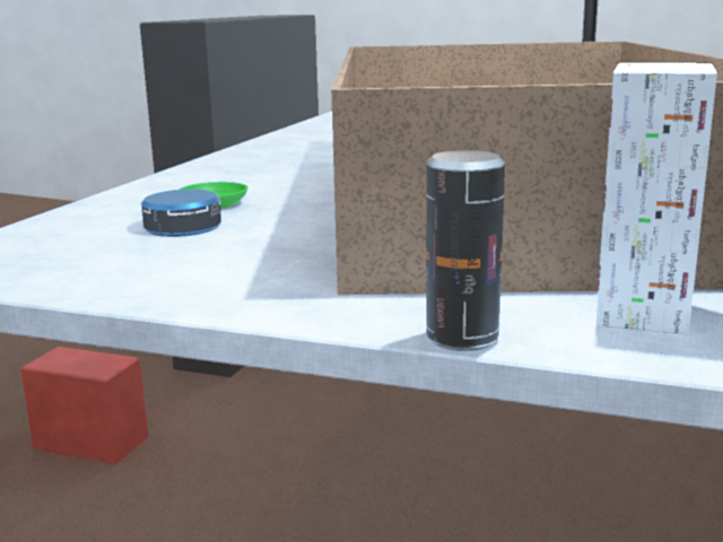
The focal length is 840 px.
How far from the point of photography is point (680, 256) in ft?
1.946

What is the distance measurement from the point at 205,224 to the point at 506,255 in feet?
1.158

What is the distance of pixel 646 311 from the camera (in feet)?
2.010

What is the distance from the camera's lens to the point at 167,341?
661mm

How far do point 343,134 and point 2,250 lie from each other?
411 millimetres

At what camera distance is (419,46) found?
3.989ft

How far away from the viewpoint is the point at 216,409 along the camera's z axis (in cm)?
215.8

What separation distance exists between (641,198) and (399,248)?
0.198m

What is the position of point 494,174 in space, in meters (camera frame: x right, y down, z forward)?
(0.087, -0.064, 0.551)

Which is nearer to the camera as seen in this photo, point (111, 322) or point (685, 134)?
point (685, 134)

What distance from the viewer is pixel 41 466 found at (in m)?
1.906

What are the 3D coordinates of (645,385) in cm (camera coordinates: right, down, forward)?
(18.4, 7.4, 54.2)

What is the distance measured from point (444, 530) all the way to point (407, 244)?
3.622 ft

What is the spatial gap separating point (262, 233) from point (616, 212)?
415 millimetres

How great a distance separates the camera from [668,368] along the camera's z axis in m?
0.555

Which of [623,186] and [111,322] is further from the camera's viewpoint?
[111,322]

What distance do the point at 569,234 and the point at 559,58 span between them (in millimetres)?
612

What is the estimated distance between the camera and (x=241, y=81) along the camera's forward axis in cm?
223.9

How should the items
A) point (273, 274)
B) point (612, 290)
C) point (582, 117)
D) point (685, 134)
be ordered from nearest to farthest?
point (685, 134)
point (612, 290)
point (582, 117)
point (273, 274)

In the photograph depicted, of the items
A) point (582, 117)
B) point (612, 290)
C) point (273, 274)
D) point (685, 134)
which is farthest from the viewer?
point (273, 274)

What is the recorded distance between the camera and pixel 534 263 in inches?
27.36

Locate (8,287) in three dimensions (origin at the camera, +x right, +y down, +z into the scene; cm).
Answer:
(-31.3, 1.5, 74.3)
